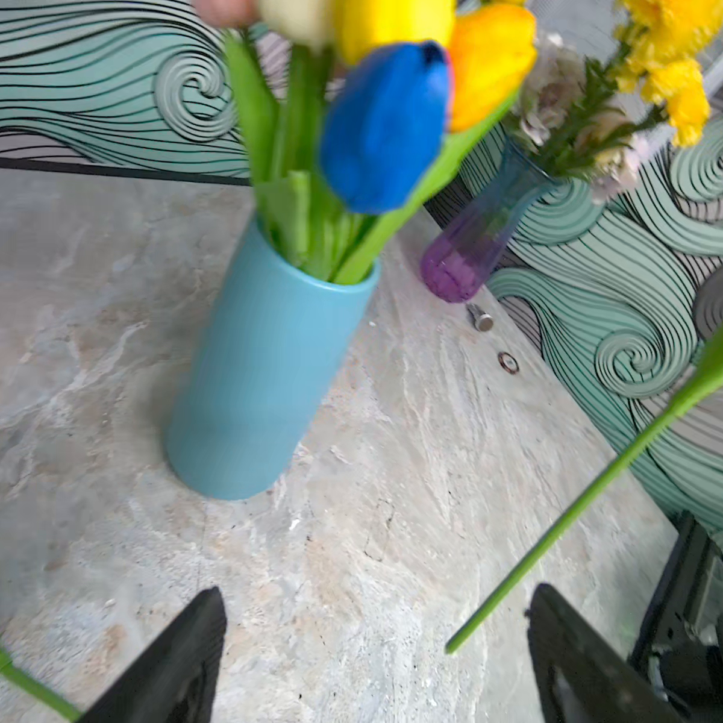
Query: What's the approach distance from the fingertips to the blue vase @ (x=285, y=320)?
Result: 13.0 cm
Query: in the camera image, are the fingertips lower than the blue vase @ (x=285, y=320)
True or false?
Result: true
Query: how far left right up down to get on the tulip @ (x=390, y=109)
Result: right by 0.3 cm / up by 9.7 cm
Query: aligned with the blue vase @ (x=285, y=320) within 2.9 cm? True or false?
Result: false
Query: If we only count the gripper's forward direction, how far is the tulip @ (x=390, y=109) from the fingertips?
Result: 5.6 cm
